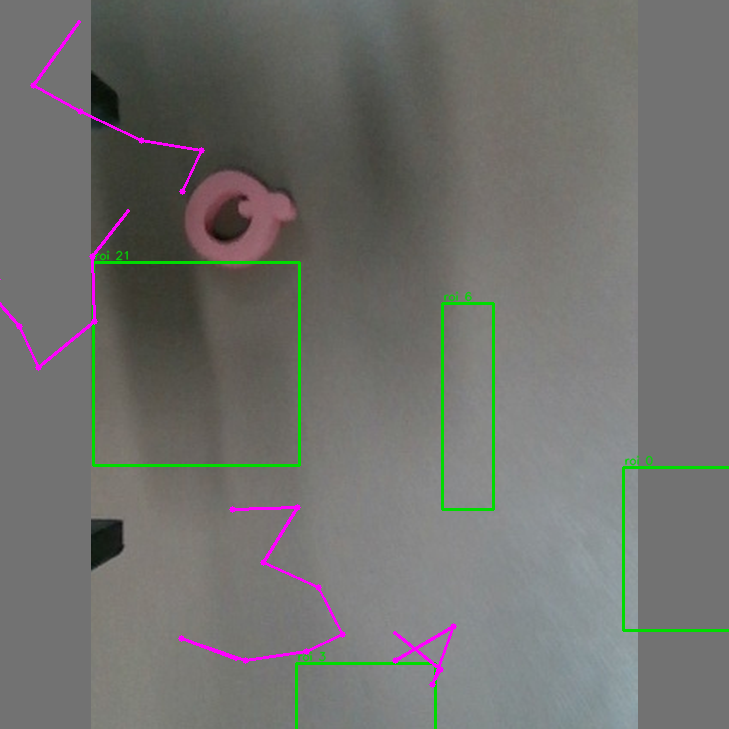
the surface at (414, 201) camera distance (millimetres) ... 224
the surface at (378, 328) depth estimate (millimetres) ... 224
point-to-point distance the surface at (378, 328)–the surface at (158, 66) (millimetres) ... 131
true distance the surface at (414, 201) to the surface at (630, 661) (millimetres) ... 160
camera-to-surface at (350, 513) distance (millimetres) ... 221
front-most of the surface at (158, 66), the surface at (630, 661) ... surface at (630, 661)
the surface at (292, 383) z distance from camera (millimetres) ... 228
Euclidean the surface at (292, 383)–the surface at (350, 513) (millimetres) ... 48
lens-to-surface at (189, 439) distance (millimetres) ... 235
